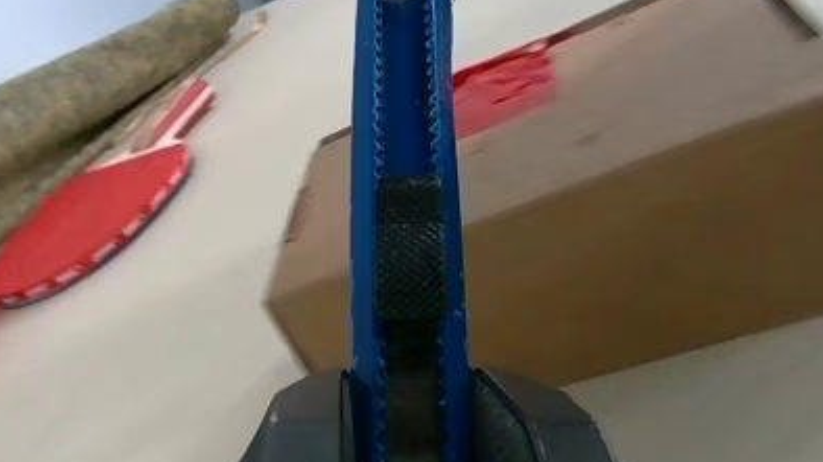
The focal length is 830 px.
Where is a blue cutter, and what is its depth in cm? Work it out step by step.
Pixel: (408, 241)
Edge pixels: (349, 269), (464, 264)
Apparent span = sqrt((464 - 349)^2 + (269 - 264)^2) = 115 px
True span: about 1.4 cm
Distance = focal length * true span / apparent span = 830 * 1.4 / 115 = 10.1 cm
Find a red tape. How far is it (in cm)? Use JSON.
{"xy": [504, 78], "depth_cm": 25.9}
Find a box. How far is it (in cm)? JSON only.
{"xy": [606, 205], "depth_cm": 19.0}
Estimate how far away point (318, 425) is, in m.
0.079
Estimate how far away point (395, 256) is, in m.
0.099
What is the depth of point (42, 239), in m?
0.566
